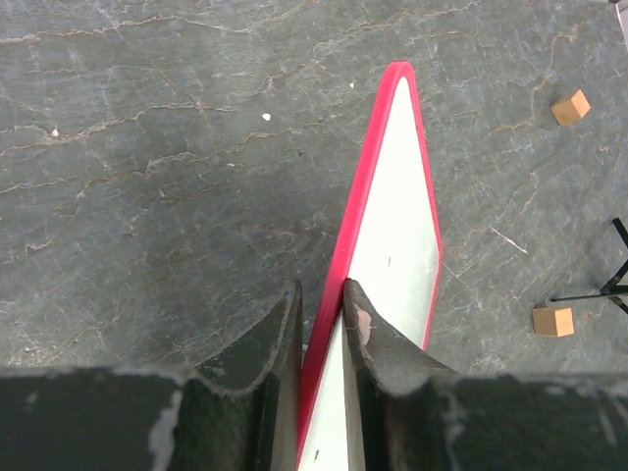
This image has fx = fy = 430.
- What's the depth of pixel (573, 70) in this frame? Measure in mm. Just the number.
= 577
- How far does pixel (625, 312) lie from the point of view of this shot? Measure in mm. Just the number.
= 569
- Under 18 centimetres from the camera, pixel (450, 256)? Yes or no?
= No
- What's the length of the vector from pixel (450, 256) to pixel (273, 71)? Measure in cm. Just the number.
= 25.3
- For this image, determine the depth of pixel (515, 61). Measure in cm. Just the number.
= 52.2
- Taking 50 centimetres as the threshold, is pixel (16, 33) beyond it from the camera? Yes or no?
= No
